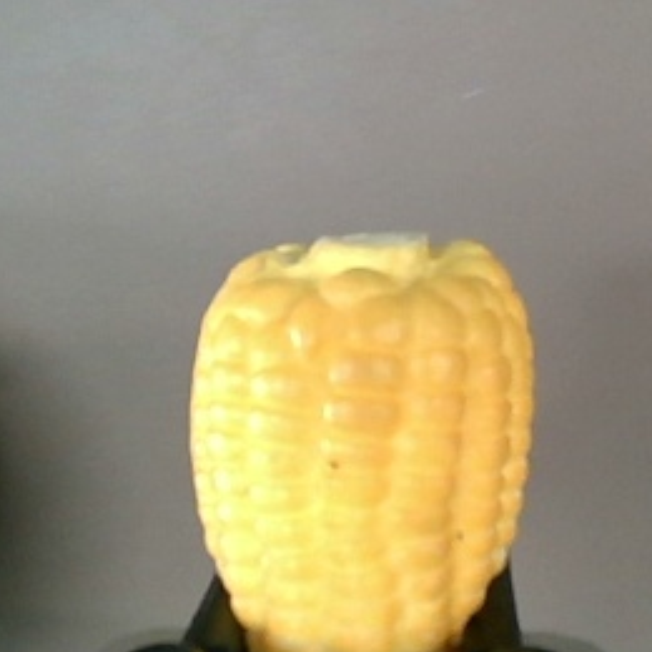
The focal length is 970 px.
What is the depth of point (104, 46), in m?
0.418
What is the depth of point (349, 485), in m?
0.124
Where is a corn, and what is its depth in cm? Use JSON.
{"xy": [362, 382], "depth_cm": 12.2}
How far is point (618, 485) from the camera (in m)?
0.416
